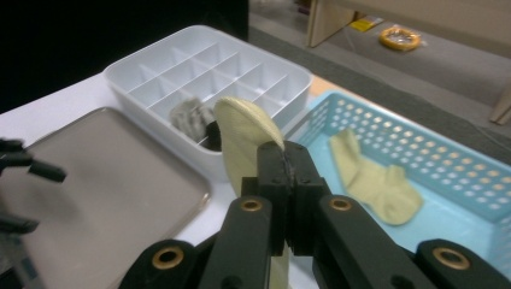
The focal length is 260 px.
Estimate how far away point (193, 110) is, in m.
0.401
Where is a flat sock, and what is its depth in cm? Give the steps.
Pixel: (377, 183)
Opposite edges: (329, 146), (416, 212)
Size in pixels = sqrt((416 - 329)^2 + (212 - 146)^2) = 109 px
Physical size ≈ 15.3 cm
Depth = focal length * physical size / size in pixels = 260 * 15.3 / 109 = 36.5 cm
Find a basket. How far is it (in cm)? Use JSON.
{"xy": [445, 163], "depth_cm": 35.4}
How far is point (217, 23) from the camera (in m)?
1.580
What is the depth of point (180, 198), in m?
0.381
